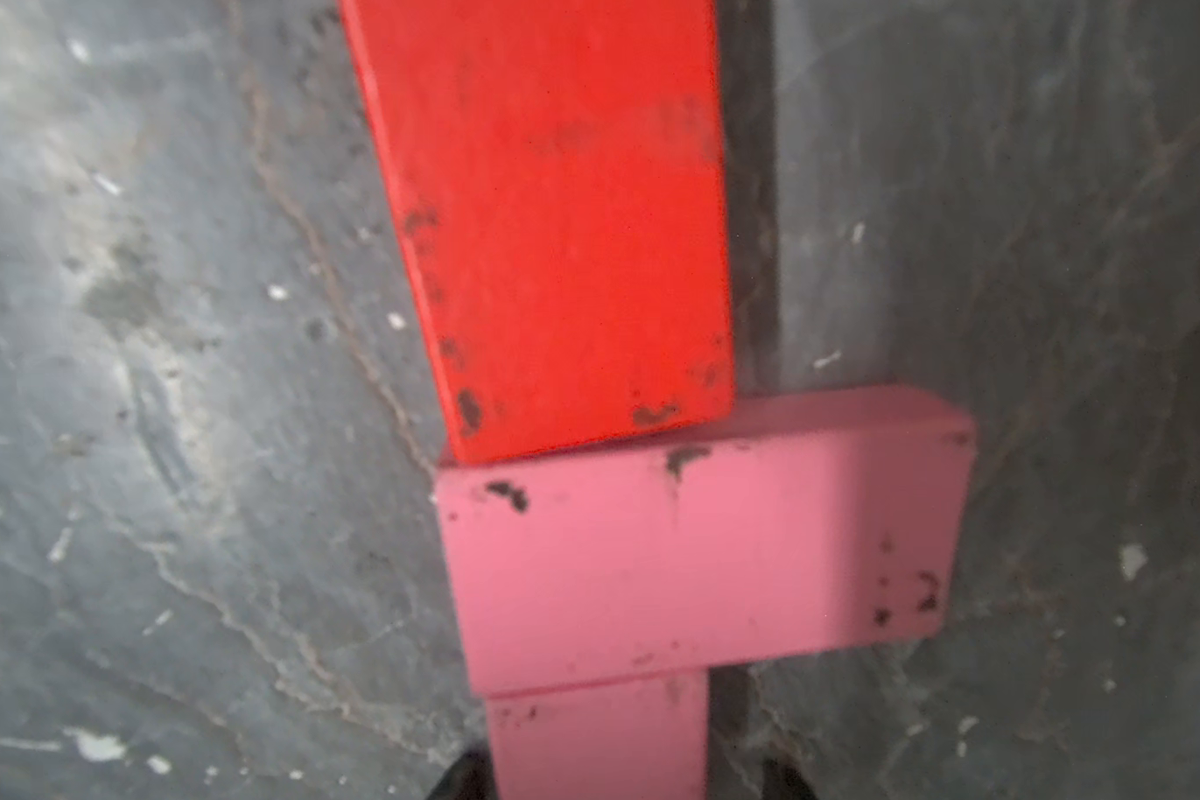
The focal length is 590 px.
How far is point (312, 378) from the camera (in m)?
0.071
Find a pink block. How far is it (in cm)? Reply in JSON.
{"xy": [600, 754], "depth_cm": 7.6}
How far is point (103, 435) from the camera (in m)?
0.071
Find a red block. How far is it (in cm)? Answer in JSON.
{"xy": [535, 53], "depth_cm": 5.1}
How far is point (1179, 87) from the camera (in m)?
0.072
